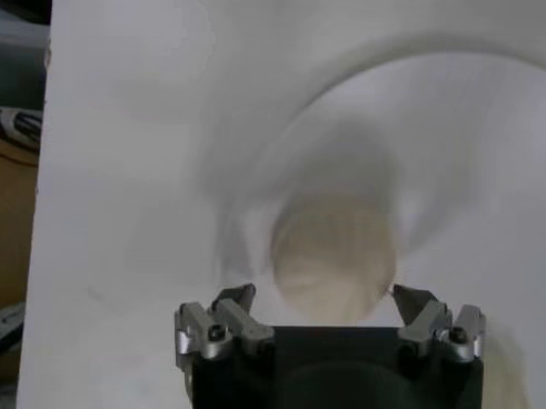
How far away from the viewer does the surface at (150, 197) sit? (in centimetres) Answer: Approximately 26 cm.
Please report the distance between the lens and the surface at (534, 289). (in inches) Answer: The camera is 10 in from the surface at (534, 289).
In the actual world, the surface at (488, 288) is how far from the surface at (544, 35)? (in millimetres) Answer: Roughly 186 mm.
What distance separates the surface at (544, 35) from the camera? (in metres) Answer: 0.25 m, roughly.
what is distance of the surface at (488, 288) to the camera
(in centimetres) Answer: The surface at (488, 288) sits about 25 cm away.
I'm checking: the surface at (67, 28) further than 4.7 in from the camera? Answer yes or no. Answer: yes
